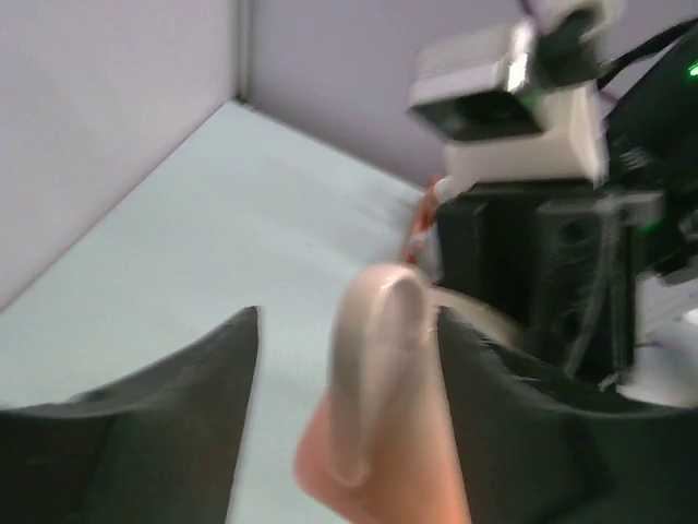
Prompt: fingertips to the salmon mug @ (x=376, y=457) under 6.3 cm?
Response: yes

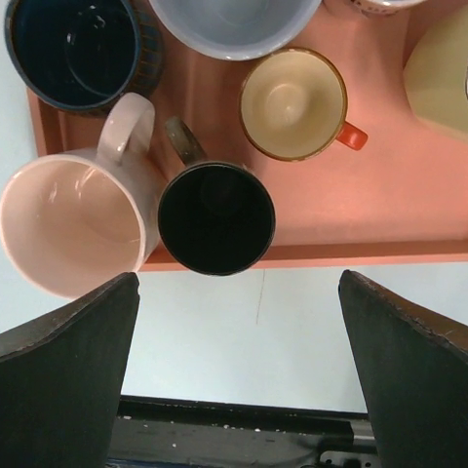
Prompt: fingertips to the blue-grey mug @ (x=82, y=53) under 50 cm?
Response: yes

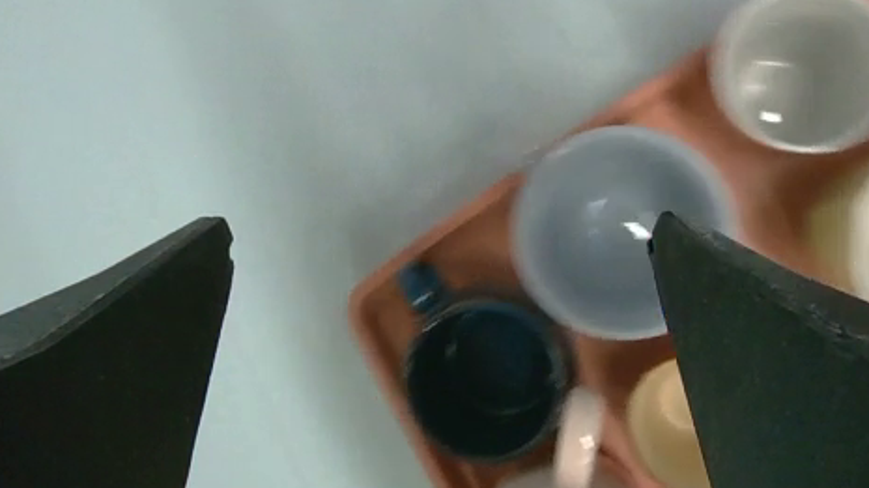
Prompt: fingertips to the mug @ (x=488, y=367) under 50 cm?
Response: yes

